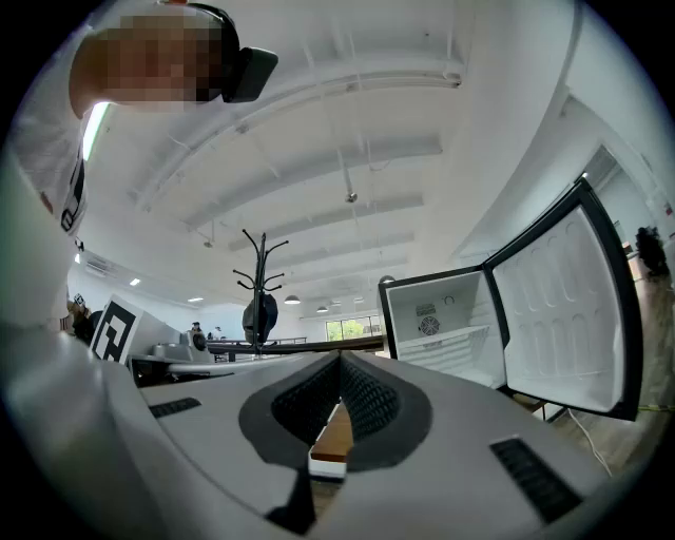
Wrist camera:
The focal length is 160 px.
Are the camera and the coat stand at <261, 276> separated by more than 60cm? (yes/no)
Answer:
yes
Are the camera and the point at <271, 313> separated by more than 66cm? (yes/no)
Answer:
yes
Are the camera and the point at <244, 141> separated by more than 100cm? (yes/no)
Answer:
yes
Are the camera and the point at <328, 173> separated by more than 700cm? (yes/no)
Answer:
no
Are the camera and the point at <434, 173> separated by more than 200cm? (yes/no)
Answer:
yes
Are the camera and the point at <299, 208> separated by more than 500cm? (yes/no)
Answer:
no
